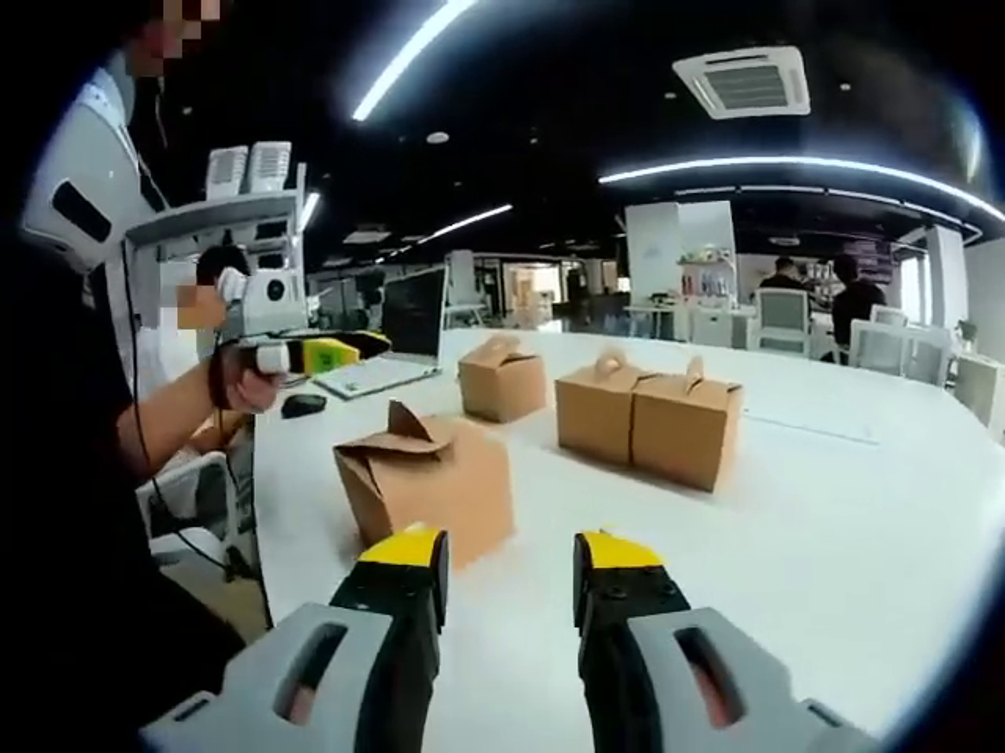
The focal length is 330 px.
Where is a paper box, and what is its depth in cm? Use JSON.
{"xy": [500, 377], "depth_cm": 45.5}
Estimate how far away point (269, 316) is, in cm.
25.5
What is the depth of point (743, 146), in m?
2.159
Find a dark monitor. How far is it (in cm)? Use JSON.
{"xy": [413, 297], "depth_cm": 86.6}
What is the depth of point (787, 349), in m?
1.821
